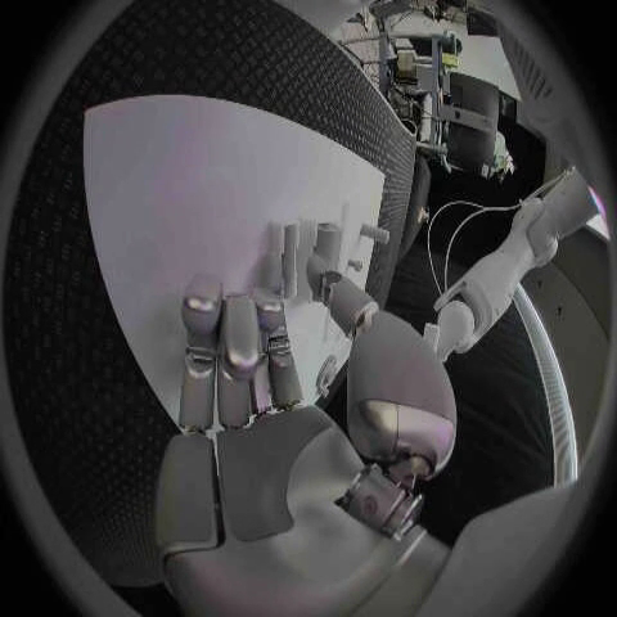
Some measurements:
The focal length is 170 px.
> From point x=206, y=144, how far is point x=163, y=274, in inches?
The distance is about 2.4 in.
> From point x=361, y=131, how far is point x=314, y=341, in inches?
The distance is about 9.6 in.
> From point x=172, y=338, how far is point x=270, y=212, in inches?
The distance is about 3.8 in.
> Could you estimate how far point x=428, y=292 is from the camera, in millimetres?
1596 mm or so.
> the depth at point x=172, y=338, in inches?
Roughly 3.5 in.
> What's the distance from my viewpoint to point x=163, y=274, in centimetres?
Close to 7.5 cm.
